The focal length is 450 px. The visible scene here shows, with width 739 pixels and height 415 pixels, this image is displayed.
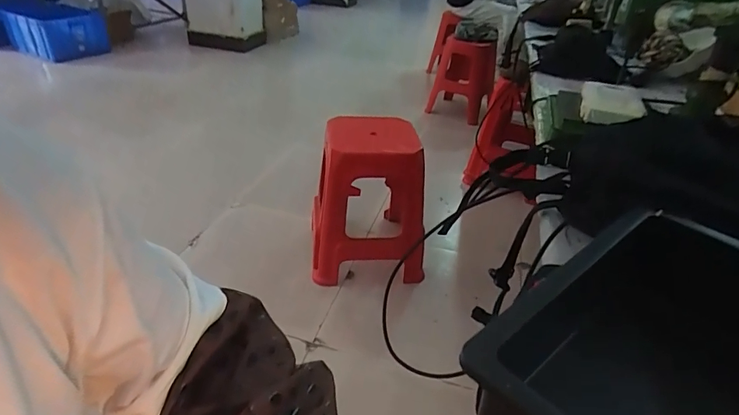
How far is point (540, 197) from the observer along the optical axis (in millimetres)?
645

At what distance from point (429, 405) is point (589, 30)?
138.1 cm

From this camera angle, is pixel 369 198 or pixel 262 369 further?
pixel 369 198

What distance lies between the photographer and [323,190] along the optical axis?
1.446 m

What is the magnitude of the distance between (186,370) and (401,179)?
49.88 inches

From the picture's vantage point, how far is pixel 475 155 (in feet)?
6.360

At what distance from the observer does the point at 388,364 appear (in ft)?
4.256

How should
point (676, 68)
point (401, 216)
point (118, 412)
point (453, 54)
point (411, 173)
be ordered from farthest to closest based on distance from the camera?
1. point (453, 54)
2. point (401, 216)
3. point (411, 173)
4. point (676, 68)
5. point (118, 412)

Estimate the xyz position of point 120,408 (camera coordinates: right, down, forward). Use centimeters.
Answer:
(-17.0, 13.8, 30.5)

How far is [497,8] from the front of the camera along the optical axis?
2643 mm

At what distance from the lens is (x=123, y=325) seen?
252mm

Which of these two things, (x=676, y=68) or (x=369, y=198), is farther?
(x=369, y=198)

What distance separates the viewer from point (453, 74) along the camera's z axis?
8.823 ft

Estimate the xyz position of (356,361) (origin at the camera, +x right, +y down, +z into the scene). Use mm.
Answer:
(-38, 462, 1335)

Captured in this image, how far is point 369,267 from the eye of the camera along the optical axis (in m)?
1.461

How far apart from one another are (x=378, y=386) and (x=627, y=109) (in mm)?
961

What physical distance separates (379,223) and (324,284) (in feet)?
1.344

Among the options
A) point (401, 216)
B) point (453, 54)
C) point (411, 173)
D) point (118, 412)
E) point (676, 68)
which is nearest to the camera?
point (118, 412)

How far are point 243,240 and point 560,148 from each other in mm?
1456

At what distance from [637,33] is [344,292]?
1057 millimetres

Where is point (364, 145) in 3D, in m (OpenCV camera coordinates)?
(-0.015, -0.178, 1.289)

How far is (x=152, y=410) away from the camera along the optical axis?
30.5 centimetres

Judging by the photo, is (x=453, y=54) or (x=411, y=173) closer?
(x=411, y=173)
